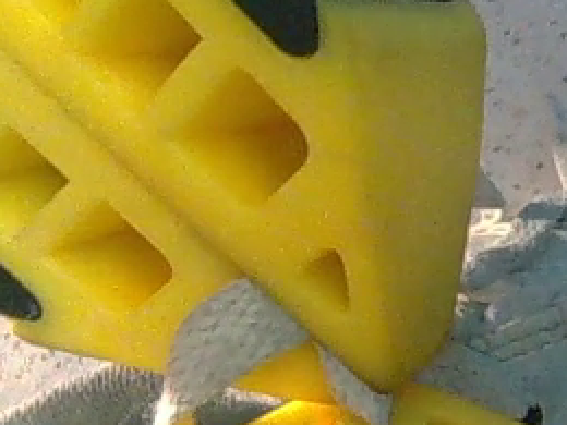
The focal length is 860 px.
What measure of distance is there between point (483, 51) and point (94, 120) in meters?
0.04

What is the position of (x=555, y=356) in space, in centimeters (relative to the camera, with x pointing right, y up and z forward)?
(3.6, -1.9, 11.3)

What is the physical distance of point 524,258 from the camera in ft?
0.42

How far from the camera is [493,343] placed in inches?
4.45

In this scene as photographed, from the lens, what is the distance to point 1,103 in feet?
0.27

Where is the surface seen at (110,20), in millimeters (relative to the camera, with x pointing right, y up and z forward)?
(-15, 16, 73)

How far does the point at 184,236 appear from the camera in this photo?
0.08 metres

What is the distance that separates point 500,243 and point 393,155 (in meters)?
0.07

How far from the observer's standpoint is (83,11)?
0.240 ft

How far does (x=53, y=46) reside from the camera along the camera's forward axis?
7.5 centimetres

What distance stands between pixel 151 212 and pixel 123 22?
18 mm

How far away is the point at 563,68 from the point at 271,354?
188 millimetres

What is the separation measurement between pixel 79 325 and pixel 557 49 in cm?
19.6

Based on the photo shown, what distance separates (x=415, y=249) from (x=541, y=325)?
0.04 meters

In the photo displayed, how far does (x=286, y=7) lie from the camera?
0.07 meters

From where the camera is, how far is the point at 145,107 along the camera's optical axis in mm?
76

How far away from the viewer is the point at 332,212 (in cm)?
7.4

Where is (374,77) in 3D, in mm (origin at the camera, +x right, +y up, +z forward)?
(7, 11, 68)
